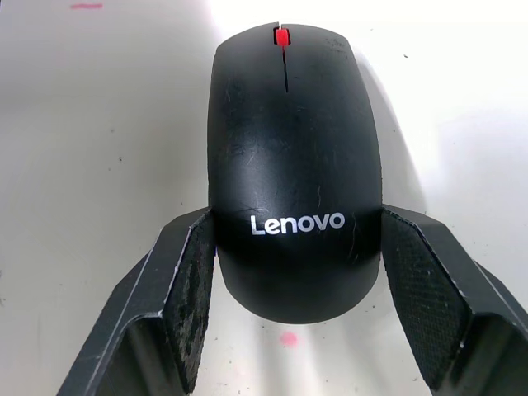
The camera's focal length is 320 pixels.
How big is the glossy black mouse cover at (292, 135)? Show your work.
Actual span ≈ 9.9 cm
Opposite edges: (289, 25), (299, 323)
Apparent span = √((299 - 289)² + (323 - 25)²) = 298 px
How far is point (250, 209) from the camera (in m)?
0.088
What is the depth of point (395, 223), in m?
0.083
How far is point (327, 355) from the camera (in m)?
0.114
